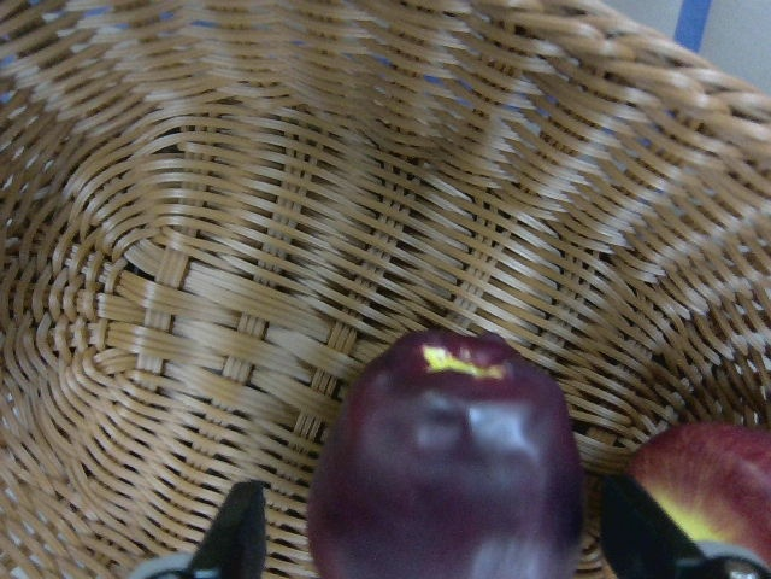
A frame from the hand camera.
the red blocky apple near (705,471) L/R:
right
